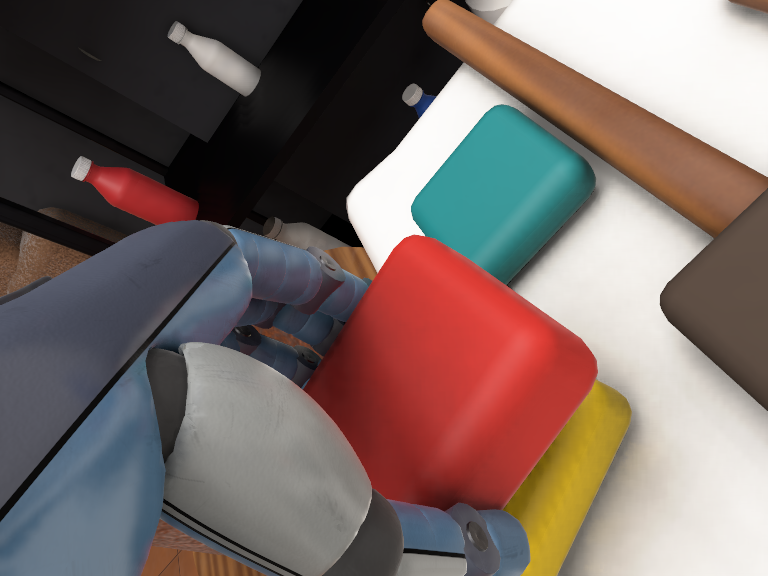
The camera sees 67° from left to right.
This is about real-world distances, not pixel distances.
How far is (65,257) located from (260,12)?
622 millimetres

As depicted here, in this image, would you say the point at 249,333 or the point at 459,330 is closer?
the point at 459,330

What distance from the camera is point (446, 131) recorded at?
31.7 cm

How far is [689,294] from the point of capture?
0.16 meters

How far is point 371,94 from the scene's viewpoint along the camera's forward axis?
3.934 feet

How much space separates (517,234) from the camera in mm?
229

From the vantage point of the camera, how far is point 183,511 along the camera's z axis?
0.251 feet

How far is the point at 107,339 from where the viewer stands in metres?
0.07

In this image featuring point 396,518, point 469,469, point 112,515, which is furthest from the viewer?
point 469,469

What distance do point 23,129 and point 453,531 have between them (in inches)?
50.50

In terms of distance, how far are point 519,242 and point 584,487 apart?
9.5 cm

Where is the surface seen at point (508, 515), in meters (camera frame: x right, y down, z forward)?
(0.027, 0.050, 0.127)

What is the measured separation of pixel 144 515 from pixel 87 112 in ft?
4.14

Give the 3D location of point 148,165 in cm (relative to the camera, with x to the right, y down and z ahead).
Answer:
(-50.0, -26.0, 123.5)

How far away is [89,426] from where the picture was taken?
0.06 metres

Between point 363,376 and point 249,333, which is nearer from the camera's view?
point 363,376

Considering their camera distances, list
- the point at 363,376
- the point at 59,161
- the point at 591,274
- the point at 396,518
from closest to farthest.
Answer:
the point at 396,518, the point at 363,376, the point at 591,274, the point at 59,161

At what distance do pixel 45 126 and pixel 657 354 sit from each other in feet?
4.08

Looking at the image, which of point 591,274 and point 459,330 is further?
point 591,274

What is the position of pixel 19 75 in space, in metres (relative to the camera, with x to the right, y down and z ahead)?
(-0.666, -0.388, 1.063)

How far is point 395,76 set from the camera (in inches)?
47.01

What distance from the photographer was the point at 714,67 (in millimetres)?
216

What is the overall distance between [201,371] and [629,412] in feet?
0.50
